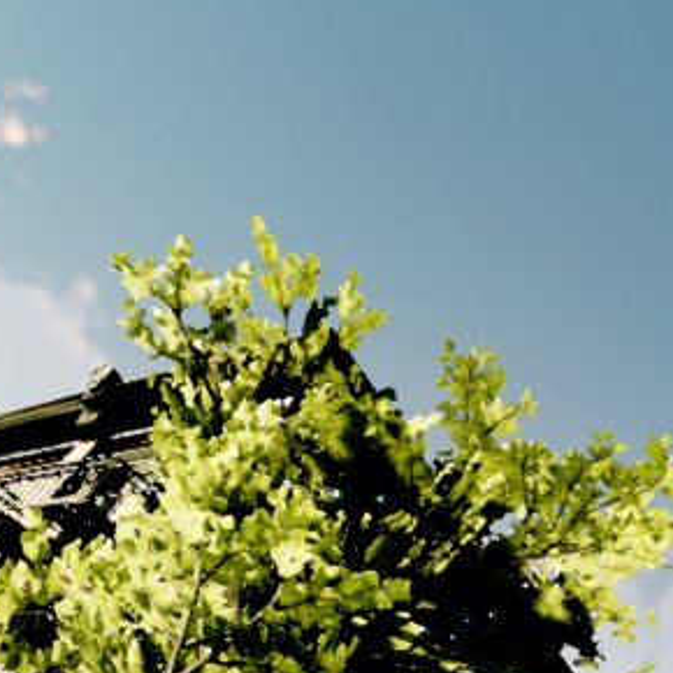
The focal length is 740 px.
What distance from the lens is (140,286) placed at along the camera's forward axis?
710cm

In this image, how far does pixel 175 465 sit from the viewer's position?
3.93m

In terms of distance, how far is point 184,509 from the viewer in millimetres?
3970

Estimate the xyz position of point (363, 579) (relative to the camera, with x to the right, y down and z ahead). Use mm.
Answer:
(139, 1332, 3944)

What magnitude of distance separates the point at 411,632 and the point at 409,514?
110 inches

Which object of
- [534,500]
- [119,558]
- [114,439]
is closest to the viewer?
[534,500]

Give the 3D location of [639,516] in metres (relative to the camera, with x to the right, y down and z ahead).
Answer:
(2.19, 1.28, 4.99)

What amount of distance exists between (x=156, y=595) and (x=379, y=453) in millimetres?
1955

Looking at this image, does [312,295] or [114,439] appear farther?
[114,439]

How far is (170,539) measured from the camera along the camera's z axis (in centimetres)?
524

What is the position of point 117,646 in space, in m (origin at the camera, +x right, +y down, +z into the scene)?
(-1.52, 2.17, 5.18)

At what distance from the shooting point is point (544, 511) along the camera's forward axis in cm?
521

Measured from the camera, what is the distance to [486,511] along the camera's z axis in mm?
6444

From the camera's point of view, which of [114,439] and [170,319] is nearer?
[170,319]

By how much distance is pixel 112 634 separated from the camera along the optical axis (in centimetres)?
567

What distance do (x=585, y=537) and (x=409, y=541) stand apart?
144cm

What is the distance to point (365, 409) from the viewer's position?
22.3 ft

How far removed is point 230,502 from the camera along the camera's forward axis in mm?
5062

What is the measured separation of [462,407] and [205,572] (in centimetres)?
216

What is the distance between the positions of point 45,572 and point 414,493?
2931 millimetres

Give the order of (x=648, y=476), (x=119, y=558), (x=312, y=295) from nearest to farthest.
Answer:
1. (x=648, y=476)
2. (x=119, y=558)
3. (x=312, y=295)

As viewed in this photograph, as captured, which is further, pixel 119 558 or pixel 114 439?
pixel 114 439

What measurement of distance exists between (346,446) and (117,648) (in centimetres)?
220
